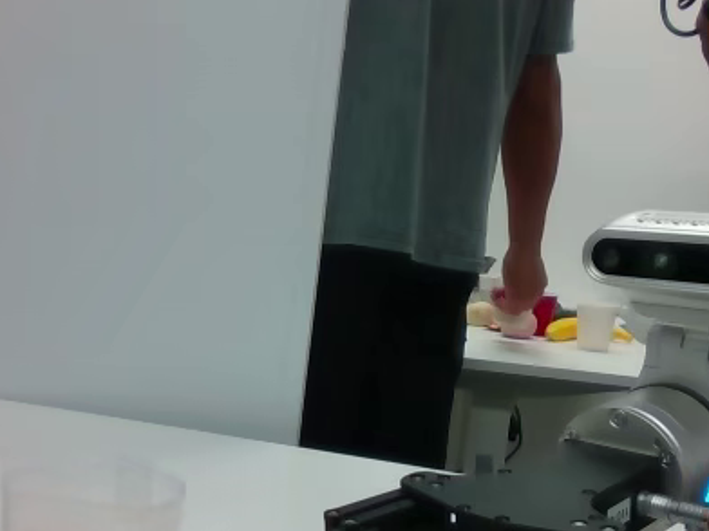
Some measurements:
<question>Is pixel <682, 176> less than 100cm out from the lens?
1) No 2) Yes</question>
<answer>1</answer>
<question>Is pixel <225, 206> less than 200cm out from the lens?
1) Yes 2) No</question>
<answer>1</answer>
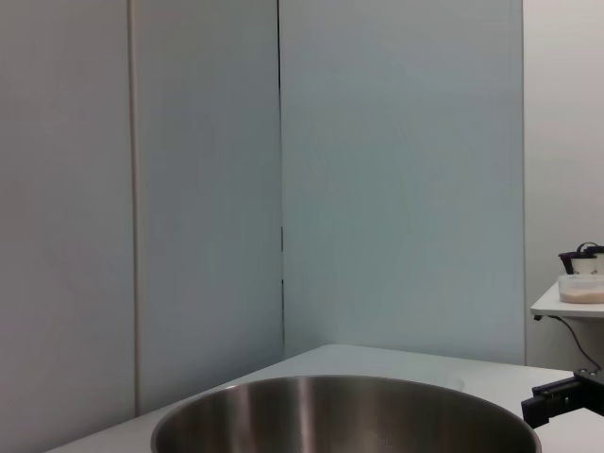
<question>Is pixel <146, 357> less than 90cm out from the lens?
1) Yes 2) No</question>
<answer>1</answer>
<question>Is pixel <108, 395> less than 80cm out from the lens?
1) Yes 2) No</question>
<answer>1</answer>
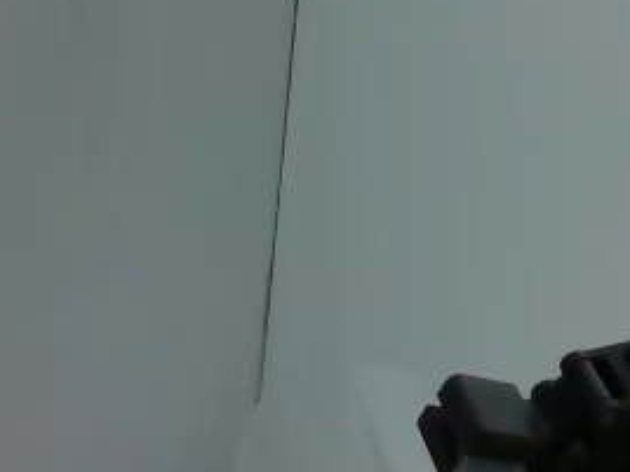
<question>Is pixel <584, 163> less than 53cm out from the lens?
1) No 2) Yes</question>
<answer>1</answer>
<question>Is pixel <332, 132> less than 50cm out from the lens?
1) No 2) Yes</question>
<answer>1</answer>
